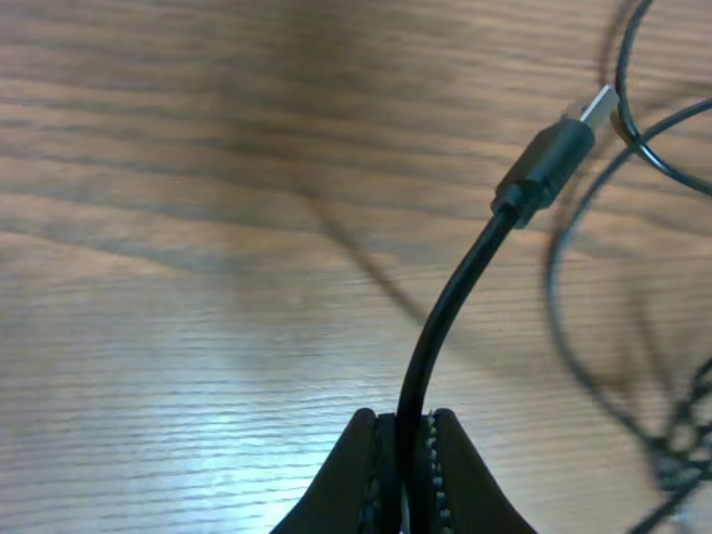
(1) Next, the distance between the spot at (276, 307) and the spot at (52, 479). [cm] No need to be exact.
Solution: approximately 10 centimeters
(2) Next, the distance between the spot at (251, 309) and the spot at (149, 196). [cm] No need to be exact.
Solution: approximately 6 centimeters
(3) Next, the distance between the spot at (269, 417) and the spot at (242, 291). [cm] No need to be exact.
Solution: approximately 5 centimeters
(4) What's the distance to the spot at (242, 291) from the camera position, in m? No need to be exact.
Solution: approximately 0.19 meters
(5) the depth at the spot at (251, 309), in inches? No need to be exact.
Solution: approximately 8 inches
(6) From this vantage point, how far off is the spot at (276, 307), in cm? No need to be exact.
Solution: approximately 20 centimeters
